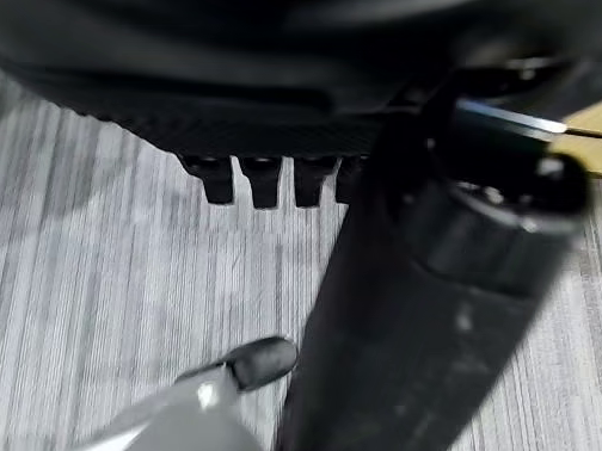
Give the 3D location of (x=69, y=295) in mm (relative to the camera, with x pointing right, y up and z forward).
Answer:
(-368, -112, 562)

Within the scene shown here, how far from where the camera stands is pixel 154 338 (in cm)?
56.3

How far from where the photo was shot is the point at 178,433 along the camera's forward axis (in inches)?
5.59

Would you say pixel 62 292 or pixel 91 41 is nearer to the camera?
pixel 91 41

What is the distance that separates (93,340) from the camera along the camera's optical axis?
0.548 metres

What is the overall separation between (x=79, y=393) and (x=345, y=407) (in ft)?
2.033

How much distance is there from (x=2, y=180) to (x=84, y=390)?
0.372 m

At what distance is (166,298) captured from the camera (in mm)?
584

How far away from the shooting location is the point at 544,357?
26.33 inches

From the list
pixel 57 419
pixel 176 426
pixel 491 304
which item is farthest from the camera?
pixel 57 419

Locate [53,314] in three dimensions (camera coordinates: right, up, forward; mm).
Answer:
(-388, -140, 550)

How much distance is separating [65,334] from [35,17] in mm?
635

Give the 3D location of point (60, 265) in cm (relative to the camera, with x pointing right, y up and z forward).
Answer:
(-38.8, -6.6, 57.3)

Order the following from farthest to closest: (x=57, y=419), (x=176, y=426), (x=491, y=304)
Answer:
(x=57, y=419), (x=176, y=426), (x=491, y=304)

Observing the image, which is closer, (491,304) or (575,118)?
(491,304)

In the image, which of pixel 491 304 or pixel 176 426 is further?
pixel 176 426

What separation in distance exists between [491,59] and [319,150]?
38 mm

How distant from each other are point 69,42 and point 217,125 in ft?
0.087

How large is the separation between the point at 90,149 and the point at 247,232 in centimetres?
31.2

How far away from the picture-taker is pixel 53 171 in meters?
0.616

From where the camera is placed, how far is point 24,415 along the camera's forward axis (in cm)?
50.5

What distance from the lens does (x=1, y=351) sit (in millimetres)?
524

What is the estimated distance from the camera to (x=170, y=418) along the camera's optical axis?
0.153 metres
